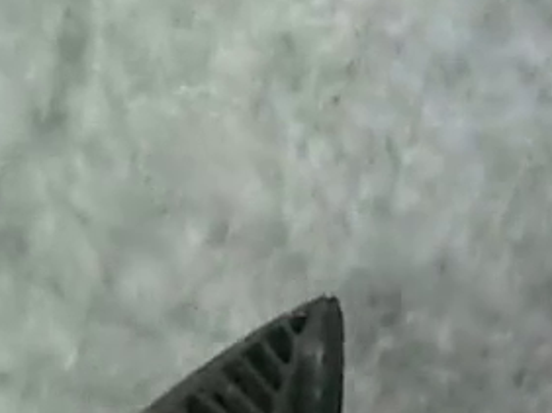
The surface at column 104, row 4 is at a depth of 5.6 inches.
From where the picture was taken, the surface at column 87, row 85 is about 5.5 inches away.
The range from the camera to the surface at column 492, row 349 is 5.6 inches.
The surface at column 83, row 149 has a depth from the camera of 5.5 inches.
